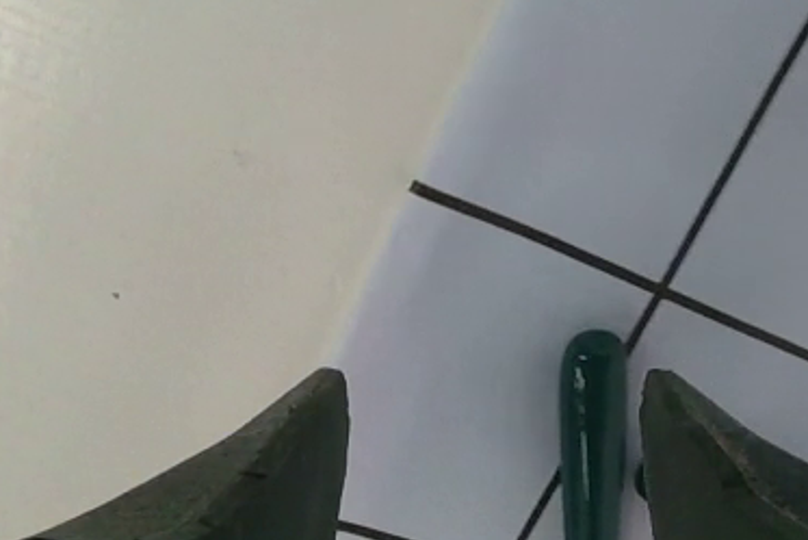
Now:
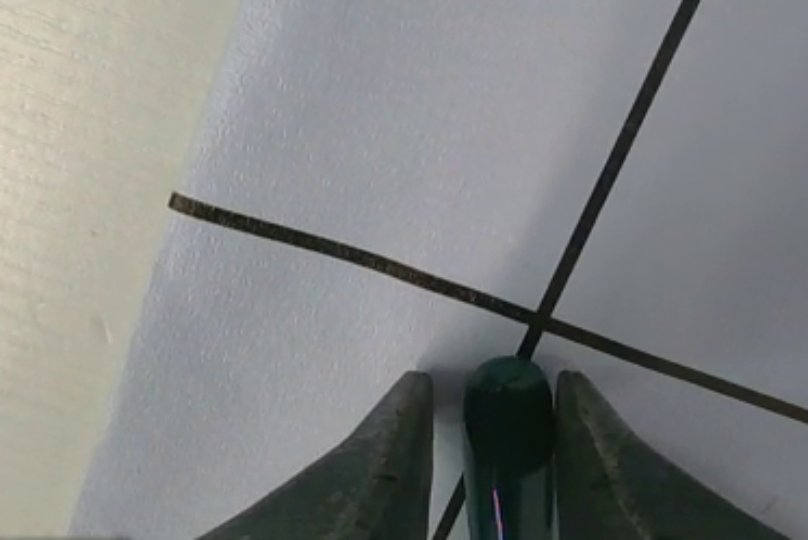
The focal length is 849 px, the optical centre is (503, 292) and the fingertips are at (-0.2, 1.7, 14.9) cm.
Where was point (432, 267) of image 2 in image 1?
[588, 246]
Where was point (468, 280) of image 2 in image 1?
[613, 257]
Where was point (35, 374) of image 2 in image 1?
[279, 319]
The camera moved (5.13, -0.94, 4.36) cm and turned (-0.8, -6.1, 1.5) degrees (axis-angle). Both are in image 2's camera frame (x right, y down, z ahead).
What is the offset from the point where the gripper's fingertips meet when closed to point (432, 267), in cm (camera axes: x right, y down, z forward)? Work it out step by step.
Same point in image 1: (588, 246)
Lens distortion: small
With the camera's turn undone = (588, 246) rotated by (0.8, 6.1, -1.5) degrees = (679, 230)
Disparity in x = 679 − 432 = 247 px
Pixels from centre = 679 − 503 = 176 px
Depth = (focal length × move right − pixels from centre × move ahead) ÷ disparity = (849 × 5.13 − 176 × 4.36) ÷ 247 = (4355.37 − 767.36) ÷ 247 = 3588.01 ÷ 247 = 14.5 cm
Right of the camera = (x − centre x) × depth ÷ focal length = (432 − 503) × 14.5 ÷ 849 = -1.2 cm
Down from the camera = (y − centre y) × depth ÷ focal length = (267 − 292) × 14.5 ÷ 849 = -0.4 cm
Offset = (right, down, depth) − fingertips = (-1.2, -0.4, 14.5) − (-0.2, 1.7, 14.9) = (-1.0, -2.1, -0.4) cm
If I closed now, would that point be between the fingertips? maybe
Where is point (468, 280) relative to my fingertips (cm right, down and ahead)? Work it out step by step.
Same point in image 1: (613, 257)
Lens distortion: small
With the camera's turn undone = (613, 257) rotated by (0.8, 6.1, -1.5) degrees = (706, 240)
Disparity in x = 706 − 468 = 238 px
Pixels from centre = 706 − 503 = 203 px
Depth = (focal length × move right − pixels from centre × move ahead) ÷ disparity = (849 × 5.13 − 203 × 4.36) ÷ 238 = (4355.37 − 885.08) ÷ 238 = 3470.29 ÷ 238 = 14.6 cm
Right of the camera = (x − centre x) × depth ÷ focal length = (468 − 503) × 14.6 ÷ 849 = -0.6 cm
Down from the camera = (y − centre y) × depth ÷ focal length = (280 − 292) × 14.6 ÷ 849 = -0.2 cm
Offset = (right, down, depth) − fingertips = (-0.6, -0.2, 14.6) − (-0.2, 1.7, 14.9) = (-0.4, -1.9, -0.3) cm
If I closed now, would that point be between the fingertips? maybe
